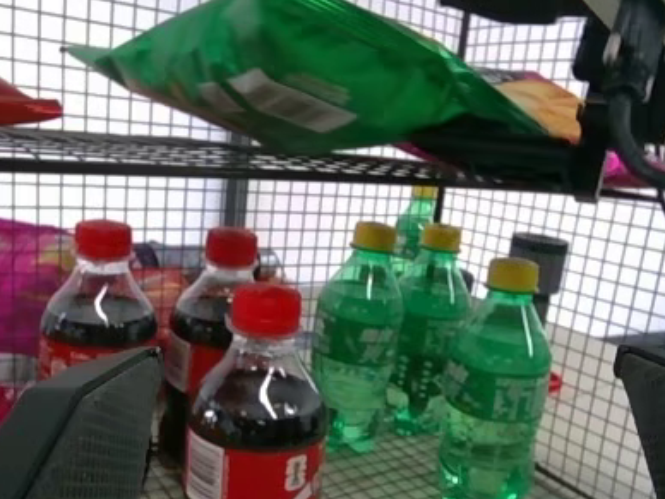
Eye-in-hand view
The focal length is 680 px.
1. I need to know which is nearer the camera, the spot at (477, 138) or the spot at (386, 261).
Pretty sure it's the spot at (477, 138).
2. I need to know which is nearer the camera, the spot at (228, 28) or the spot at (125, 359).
Pretty sure it's the spot at (125, 359).
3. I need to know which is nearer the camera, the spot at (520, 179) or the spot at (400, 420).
Pretty sure it's the spot at (520, 179).
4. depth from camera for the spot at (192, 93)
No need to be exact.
Maybe 250 mm.
